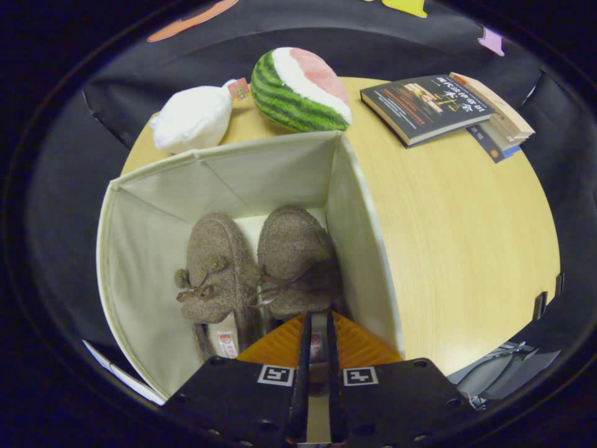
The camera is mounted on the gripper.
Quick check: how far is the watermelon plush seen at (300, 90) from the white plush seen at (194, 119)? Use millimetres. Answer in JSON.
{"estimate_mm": 167}
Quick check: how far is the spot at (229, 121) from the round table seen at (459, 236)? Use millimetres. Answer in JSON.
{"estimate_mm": 494}
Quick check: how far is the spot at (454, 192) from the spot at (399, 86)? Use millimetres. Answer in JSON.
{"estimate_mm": 283}
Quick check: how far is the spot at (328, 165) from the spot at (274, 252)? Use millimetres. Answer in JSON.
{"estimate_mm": 113}
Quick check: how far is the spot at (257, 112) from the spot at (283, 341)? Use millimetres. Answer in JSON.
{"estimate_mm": 431}
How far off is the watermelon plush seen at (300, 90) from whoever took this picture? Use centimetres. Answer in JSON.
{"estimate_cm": 21.3}
